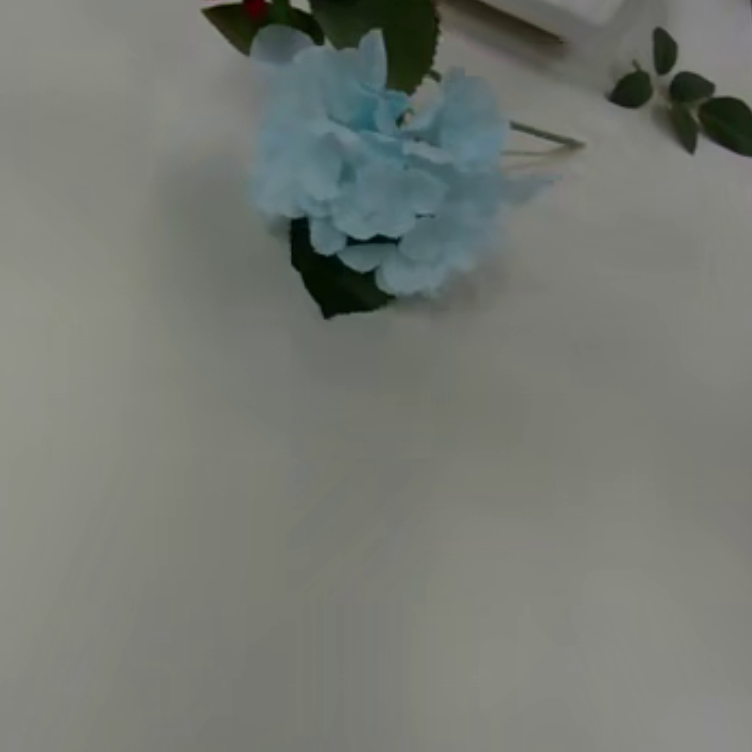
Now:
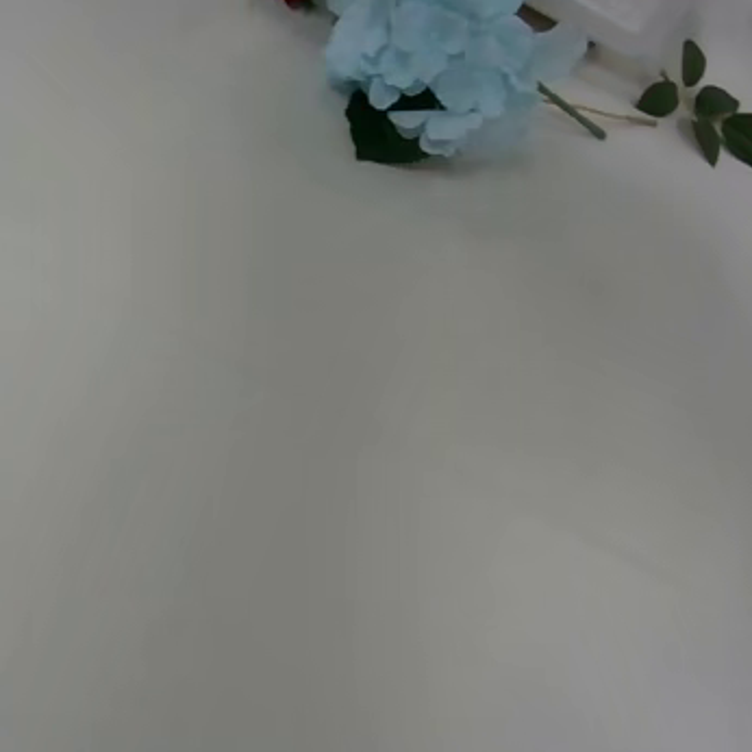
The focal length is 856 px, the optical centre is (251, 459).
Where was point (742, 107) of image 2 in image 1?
[717, 91]
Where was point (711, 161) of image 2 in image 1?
[689, 149]
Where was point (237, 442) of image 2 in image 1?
[222, 480]
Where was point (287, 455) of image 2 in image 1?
[273, 489]
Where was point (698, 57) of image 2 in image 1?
[669, 44]
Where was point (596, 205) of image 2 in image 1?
[573, 205]
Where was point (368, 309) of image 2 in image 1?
[347, 333]
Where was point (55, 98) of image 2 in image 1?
[21, 146]
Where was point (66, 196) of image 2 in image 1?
[37, 245]
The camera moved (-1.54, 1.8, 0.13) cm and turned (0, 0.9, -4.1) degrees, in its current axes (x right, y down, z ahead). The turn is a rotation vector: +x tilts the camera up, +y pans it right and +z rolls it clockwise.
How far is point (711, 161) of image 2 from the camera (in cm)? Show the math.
In image 1: (689, 149)
Lens distortion: small
With the camera's turn undone = (689, 149) rotated by (0, -0.9, 4.1) degrees = (693, 183)
Shift in y = 183 - 161 = 22 px
Pixels from centre = 183 - 459 = -276 px
Depth = (focal length * move down - pixels from centre * move ahead) / shift = (856 * 1.8 - (-276) * 0.13) / 22 = (1540.8 - (-35.88)) / 22 = 1576.68 / 22 = 71.7 cm
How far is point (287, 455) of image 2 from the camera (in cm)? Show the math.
In image 1: (273, 489)
Lens distortion: small
With the camera's turn undone = (273, 489) rotated by (0, -0.9, 4.1) degrees = (257, 490)
Shift in y = 490 - 455 = 35 px
Pixels from centre = 490 - 459 = 31 px
Depth = (focal length * move down - pixels from centre * move ahead) / shift = (856 * 1.8 - 31 * 0.13) / 35 = (1540.8 - 4.03) / 35 = 1536.77 / 35 = 43.9 cm
